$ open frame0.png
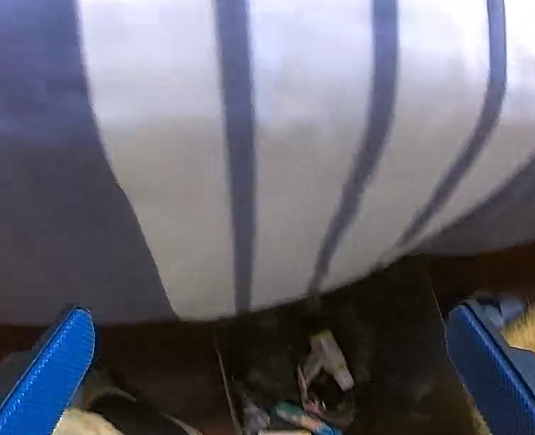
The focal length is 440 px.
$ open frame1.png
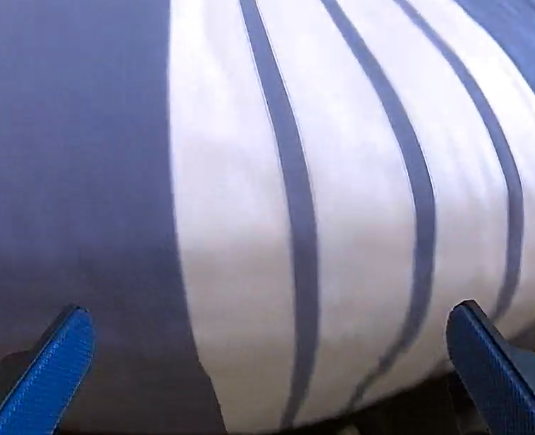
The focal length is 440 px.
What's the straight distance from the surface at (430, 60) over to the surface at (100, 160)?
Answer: 0.177 metres
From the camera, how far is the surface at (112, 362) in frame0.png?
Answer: 0.487 metres
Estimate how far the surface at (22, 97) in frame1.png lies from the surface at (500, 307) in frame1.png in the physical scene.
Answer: 0.263 metres
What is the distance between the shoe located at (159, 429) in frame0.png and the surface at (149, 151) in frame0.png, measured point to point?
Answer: 0.407 metres
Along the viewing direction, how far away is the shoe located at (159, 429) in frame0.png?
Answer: 0.445 metres
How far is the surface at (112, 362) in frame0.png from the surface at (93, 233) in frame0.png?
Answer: 0.365 metres
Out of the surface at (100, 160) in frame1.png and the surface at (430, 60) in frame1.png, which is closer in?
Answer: the surface at (100, 160) in frame1.png
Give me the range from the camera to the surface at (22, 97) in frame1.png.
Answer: 0.182 metres
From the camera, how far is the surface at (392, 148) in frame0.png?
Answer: 0.173 metres
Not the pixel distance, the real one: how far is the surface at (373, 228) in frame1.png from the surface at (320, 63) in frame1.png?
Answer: 0.091 metres
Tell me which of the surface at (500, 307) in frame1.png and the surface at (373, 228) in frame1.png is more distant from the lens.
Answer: the surface at (500, 307) in frame1.png
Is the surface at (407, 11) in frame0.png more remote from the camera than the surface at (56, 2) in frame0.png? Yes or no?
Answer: yes
